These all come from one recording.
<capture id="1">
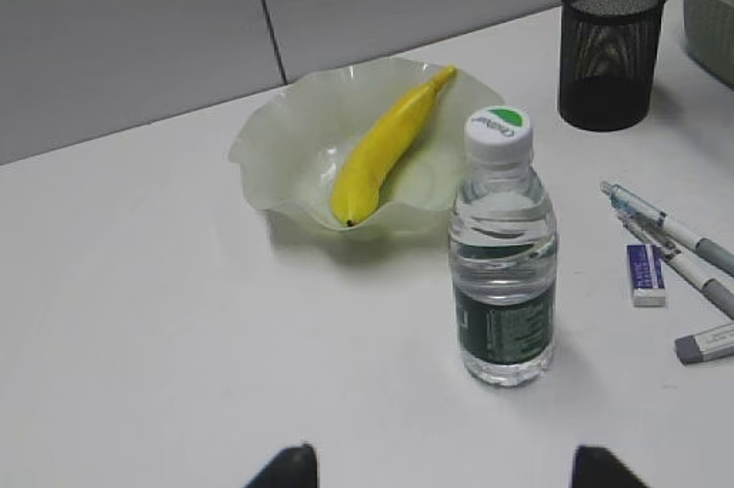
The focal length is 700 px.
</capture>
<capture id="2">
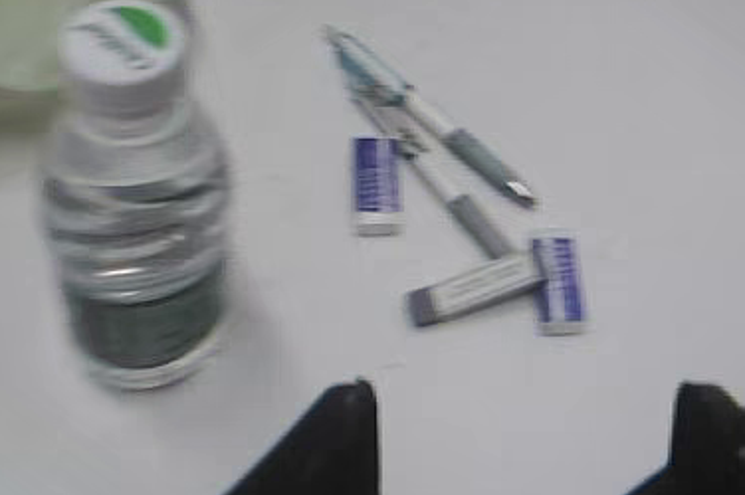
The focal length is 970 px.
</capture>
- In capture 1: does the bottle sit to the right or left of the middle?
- right
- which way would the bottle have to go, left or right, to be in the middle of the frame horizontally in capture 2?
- right
